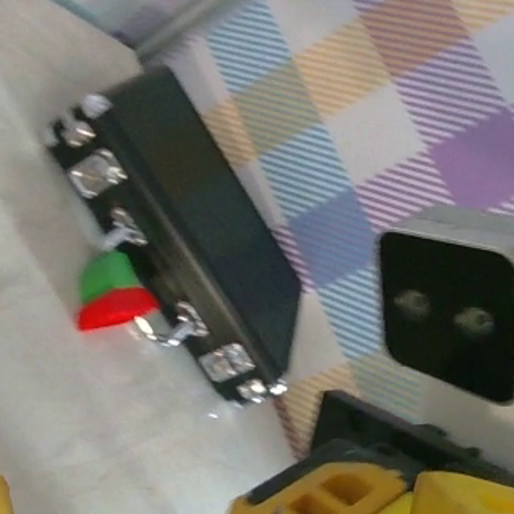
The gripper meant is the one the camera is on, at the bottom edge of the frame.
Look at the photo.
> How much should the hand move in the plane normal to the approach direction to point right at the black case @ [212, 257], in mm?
6 mm to the right and 151 mm down
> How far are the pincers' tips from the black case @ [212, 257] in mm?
444 mm
